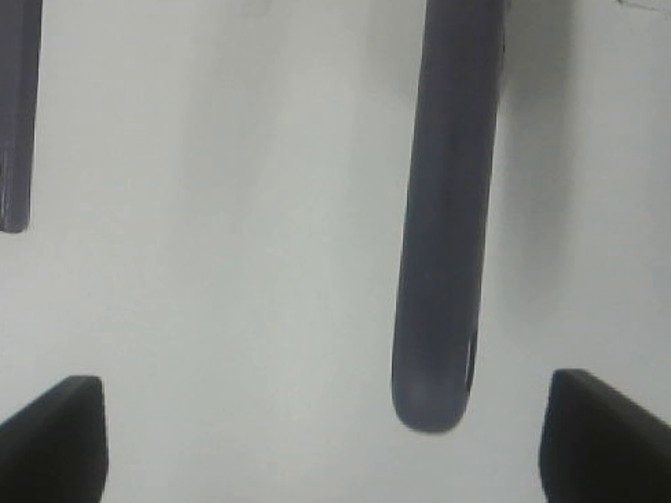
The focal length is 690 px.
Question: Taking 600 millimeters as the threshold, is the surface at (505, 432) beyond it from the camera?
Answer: No.

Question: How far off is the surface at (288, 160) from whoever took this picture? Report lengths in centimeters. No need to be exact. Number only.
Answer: 38

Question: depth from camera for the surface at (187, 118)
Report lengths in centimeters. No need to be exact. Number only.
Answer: 39

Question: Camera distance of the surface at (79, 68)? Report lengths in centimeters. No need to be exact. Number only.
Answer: 40

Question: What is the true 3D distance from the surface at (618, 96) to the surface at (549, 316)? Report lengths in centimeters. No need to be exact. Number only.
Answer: 11

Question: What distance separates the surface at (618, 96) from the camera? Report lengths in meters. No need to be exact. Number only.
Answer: 0.34

